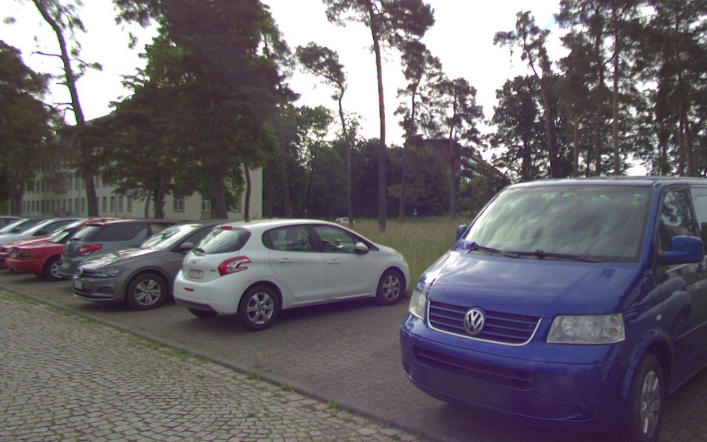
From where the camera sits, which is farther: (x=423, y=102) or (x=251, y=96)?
(x=423, y=102)

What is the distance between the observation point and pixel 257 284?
7984 mm

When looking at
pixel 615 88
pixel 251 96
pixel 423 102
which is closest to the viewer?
pixel 251 96

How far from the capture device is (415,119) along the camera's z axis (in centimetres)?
6422

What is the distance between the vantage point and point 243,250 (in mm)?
7897

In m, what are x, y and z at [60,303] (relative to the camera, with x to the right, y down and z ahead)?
(-4.94, 1.36, 10.29)

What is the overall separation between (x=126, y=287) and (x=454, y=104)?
55276 millimetres

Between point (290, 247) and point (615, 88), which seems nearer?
point (290, 247)

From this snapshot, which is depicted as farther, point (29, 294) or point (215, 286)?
point (29, 294)

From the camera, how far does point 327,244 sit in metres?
8.87

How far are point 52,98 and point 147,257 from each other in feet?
122

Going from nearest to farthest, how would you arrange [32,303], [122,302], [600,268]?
[600,268] → [122,302] → [32,303]

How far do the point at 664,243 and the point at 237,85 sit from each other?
2515cm

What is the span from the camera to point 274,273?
800 cm

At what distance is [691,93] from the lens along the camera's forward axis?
1547 inches

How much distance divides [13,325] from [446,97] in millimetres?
57707

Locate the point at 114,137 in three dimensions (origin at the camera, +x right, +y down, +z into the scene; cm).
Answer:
(-993, -342, 2492)

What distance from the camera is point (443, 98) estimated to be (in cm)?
6765

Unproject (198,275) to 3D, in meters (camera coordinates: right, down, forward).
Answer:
(-2.12, 0.73, 8.12)

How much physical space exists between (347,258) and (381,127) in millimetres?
27683

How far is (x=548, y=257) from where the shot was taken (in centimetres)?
390

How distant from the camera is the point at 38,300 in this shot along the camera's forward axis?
11220 mm

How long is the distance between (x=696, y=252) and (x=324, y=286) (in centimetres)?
571
